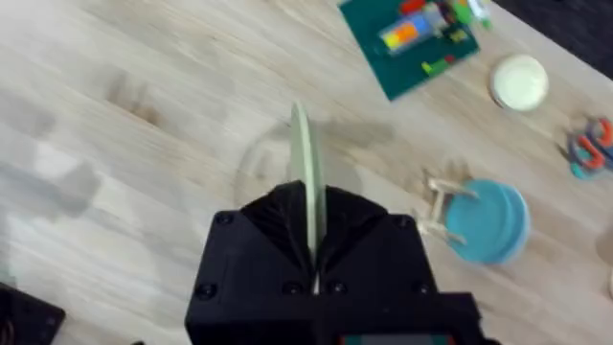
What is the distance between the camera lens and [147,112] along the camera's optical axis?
1.587 ft

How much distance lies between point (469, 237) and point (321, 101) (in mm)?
280

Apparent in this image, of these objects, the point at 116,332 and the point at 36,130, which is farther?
the point at 116,332

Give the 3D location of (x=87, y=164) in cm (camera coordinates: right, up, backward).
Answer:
(-30.6, 0.4, -48.0)

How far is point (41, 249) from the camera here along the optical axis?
0.482 metres

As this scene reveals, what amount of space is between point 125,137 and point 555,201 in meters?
0.657

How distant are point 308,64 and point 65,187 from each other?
1.236ft

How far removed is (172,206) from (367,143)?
0.295 metres

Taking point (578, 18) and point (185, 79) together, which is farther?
point (578, 18)

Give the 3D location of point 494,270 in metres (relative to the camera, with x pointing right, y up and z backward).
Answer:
(0.293, -0.164, -0.557)

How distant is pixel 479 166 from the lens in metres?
0.542

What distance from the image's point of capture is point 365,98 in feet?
1.689

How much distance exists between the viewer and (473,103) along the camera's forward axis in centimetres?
53.3

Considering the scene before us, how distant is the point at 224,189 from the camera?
1.649 feet

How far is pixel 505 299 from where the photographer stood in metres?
0.563

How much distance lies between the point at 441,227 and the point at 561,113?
267 mm

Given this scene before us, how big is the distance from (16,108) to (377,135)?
495mm

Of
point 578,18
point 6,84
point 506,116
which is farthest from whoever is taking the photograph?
point 578,18

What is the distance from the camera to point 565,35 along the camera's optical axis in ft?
4.584

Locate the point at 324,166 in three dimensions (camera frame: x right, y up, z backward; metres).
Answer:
(0.020, 0.002, -0.516)

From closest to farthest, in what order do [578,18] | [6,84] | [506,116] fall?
1. [6,84]
2. [506,116]
3. [578,18]

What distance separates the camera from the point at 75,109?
1.551ft
